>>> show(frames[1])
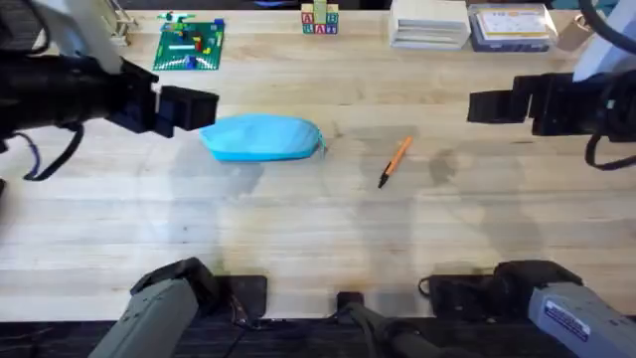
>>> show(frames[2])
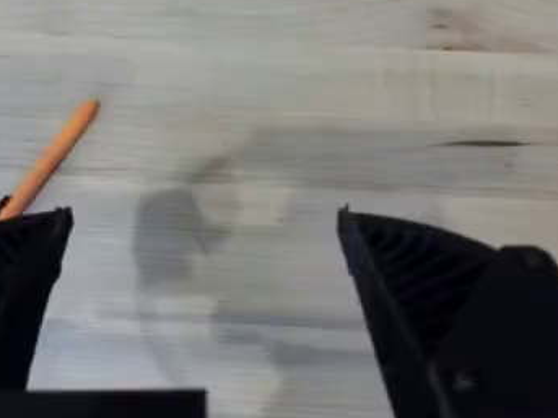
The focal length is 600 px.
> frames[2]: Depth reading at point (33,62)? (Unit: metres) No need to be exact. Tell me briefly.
About 0.36 metres.
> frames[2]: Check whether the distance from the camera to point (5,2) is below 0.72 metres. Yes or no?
Yes.
